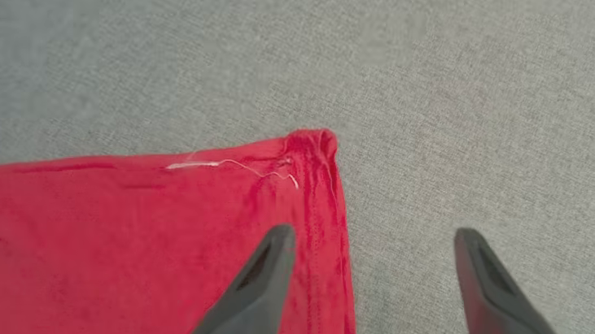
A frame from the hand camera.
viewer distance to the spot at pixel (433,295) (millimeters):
200
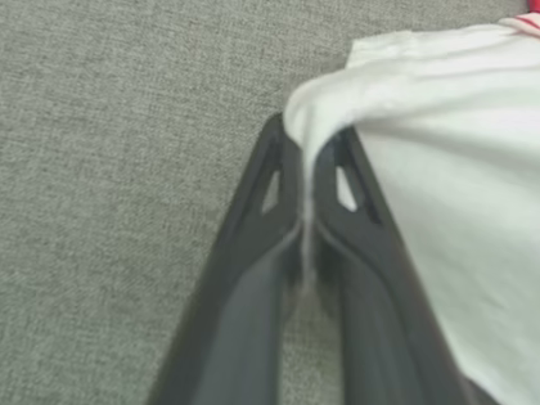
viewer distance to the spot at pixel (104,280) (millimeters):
154
